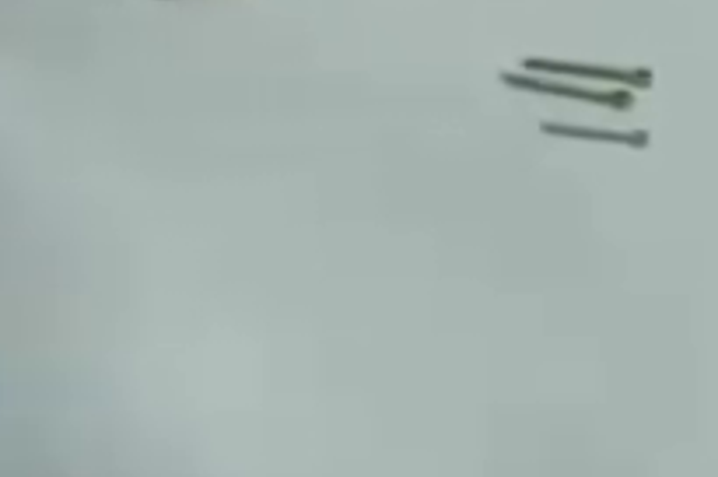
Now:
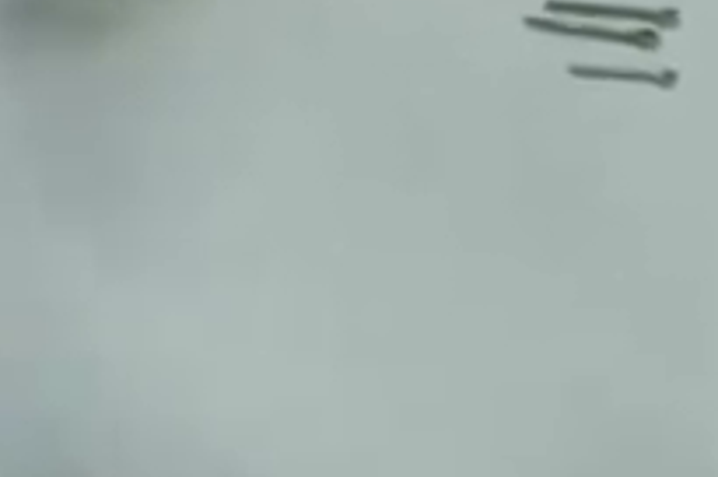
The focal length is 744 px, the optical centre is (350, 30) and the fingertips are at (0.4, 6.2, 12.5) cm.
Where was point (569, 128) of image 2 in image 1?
[545, 183]
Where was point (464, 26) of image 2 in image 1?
[443, 78]
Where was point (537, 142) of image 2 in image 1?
[510, 196]
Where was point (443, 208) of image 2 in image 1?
[415, 258]
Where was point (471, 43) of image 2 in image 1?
[449, 96]
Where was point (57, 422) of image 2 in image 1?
[38, 437]
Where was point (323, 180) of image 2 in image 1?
[299, 226]
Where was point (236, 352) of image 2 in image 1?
[213, 383]
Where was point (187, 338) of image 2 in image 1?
[165, 367]
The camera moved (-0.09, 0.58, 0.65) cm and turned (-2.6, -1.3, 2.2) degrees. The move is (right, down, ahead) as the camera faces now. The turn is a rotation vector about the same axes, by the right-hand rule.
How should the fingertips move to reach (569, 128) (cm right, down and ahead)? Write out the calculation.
Match in image 1: (545, 183)
Lens distortion: too large to triangulate
Depth ≈ 24.0 cm
Right of the camera ≈ 7.3 cm
Down from the camera ≈ 3.2 cm
From the fingertips = (right, down, depth) − fingertips = (7.3, 3.2, 24.0) − (0.4, 6.2, 12.5) = (6.9, -3.0, 11.5) cm
Is that point where the fingertips would close? no
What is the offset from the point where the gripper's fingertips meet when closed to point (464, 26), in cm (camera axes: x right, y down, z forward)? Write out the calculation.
Match in image 1: (443, 78)
Lens distortion: too large to triangulate
Depth ≈ 29.3 cm
Right of the camera = (x − centre x) × depth / focal length = (464 − 350) × 29.3 / 744 = 4.5 cm
Down from the camera = (y − centre y) × depth / focal length = (26 − 30) × 29.3 / 744 = -0.2 cm
From the fingertips = (right, down, depth) − fingertips = (4.5, -0.2, 29.3) − (0.4, 6.2, 12.5) = (4.1, -6.4, 16.8) cm
Is that point where the fingertips would close? no
